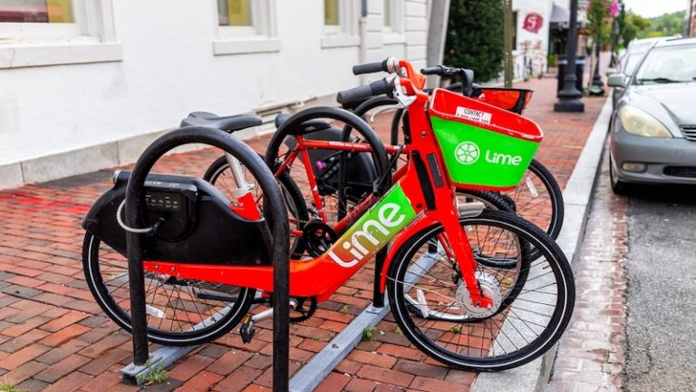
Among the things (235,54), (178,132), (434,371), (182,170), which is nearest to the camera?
(178,132)

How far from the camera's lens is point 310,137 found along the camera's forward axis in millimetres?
4547

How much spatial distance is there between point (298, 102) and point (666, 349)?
26.7 feet

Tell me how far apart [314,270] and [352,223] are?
0.44 m

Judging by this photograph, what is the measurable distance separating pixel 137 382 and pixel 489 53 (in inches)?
793

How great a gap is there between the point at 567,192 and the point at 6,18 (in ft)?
18.9

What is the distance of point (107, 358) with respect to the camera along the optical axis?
10.2ft

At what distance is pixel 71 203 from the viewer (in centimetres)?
590

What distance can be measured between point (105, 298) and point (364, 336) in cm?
131

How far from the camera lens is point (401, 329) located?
322 centimetres

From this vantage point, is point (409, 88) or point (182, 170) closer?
point (409, 88)

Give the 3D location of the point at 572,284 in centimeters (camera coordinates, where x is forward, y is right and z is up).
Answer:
(289, 99, -39)

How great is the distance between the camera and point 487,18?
20.8m

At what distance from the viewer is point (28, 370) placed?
298cm

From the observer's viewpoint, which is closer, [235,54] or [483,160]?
[483,160]

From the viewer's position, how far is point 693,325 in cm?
383

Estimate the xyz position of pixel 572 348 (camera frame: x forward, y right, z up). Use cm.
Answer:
(366, 125, -85)

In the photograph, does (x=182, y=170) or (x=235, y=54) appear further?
(x=235, y=54)

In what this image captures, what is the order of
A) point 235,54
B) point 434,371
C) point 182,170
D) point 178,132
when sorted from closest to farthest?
point 178,132 < point 434,371 < point 182,170 < point 235,54

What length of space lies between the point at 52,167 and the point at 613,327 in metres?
5.50

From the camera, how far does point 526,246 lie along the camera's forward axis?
10.1 ft

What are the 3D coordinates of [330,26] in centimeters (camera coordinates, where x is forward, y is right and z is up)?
(1212, -33, 312)

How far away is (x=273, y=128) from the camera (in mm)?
10609
